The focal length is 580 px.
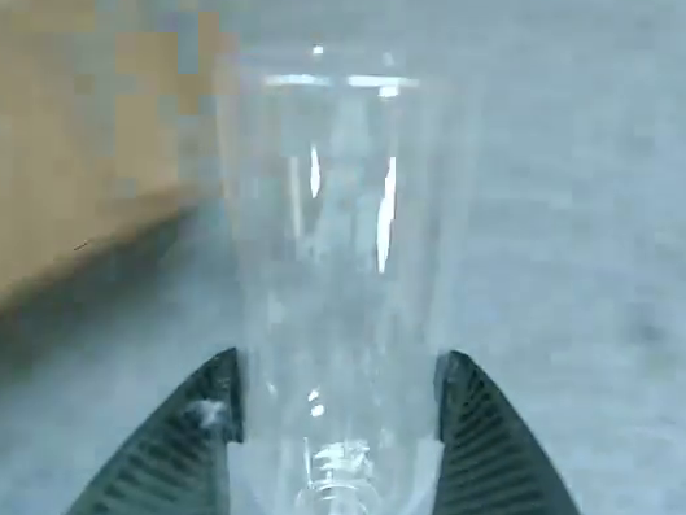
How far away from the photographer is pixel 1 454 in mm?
224

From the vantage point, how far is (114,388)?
8.63 inches

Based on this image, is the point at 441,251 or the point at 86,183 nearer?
the point at 441,251

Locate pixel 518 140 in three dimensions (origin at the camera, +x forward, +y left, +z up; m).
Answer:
(0.203, -0.061, 0.041)

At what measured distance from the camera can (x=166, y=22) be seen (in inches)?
8.34

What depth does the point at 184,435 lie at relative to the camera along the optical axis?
0.09 m

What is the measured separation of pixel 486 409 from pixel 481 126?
0.13 meters

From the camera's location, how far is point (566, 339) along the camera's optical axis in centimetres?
20.5

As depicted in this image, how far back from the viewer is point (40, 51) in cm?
21.6

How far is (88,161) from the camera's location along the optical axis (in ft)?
0.71

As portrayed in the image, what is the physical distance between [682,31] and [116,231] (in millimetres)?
198

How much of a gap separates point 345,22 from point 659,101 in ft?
0.37

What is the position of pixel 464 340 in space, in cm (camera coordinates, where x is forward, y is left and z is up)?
(20.7, -4.3, -3.0)

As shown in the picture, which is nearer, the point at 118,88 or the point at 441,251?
the point at 441,251

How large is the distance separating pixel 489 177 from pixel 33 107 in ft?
0.55

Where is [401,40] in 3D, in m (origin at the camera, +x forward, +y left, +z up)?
(0.203, -0.020, 0.075)

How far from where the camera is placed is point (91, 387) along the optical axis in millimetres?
220

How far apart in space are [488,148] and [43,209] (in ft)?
0.53

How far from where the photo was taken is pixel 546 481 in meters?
0.08

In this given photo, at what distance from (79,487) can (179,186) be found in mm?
119

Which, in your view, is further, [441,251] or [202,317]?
[202,317]
